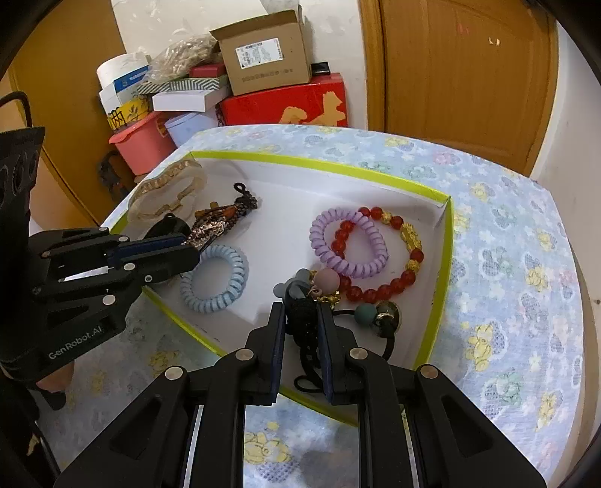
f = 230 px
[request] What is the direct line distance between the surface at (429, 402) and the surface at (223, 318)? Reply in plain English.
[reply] About 0.128 meters.
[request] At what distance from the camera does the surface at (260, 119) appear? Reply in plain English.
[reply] Looks like 0.645 meters.
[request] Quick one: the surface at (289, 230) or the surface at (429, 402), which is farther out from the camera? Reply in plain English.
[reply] Probably the surface at (289, 230).
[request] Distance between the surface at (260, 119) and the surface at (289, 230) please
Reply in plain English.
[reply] 0.631 meters
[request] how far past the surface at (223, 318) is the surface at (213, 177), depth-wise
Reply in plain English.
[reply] Depth difference is 0.102 meters.
